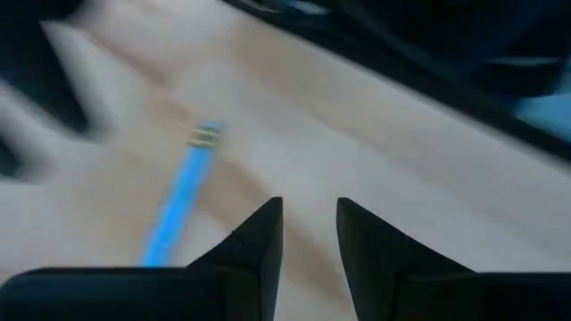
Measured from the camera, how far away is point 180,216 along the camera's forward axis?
0.485 feet

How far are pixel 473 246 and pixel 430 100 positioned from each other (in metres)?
0.096

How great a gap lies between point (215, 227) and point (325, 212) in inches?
2.20

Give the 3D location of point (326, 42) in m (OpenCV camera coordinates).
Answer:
(0.031, -0.094, 0.223)

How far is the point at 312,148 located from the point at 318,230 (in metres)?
0.050

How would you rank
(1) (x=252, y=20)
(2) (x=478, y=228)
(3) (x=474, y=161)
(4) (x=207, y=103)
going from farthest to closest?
(1) (x=252, y=20), (4) (x=207, y=103), (3) (x=474, y=161), (2) (x=478, y=228)

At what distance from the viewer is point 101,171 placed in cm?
16.3

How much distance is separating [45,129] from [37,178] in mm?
38

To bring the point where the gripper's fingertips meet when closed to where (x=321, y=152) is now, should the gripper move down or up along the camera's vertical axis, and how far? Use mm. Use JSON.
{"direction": "up", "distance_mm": 25}

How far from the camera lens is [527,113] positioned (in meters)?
0.179

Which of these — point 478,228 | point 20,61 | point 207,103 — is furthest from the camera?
point 207,103

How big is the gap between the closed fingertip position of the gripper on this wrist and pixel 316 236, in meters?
0.036

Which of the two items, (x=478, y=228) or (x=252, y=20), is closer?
(x=478, y=228)

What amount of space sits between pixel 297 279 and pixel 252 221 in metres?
0.061

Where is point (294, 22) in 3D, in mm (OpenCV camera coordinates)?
(6, -116, 237)

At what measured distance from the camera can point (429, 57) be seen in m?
0.209

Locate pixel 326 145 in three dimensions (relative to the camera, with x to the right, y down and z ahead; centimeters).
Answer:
(2.3, -1.0, 17.0)

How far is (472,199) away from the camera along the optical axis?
0.149 meters

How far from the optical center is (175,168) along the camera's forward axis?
16.4cm

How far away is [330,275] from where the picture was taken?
0.131 meters

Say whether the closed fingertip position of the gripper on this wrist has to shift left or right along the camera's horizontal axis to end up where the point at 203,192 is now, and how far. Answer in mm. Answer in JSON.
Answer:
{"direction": "left", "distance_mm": 55}

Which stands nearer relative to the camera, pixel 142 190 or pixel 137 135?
pixel 142 190

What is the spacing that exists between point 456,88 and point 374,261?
16.9 cm

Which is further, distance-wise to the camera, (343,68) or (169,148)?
(343,68)

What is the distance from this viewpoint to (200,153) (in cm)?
16.9

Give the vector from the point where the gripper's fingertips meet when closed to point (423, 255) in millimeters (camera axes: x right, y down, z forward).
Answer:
(20, 1, -46)

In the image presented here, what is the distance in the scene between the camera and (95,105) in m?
0.192
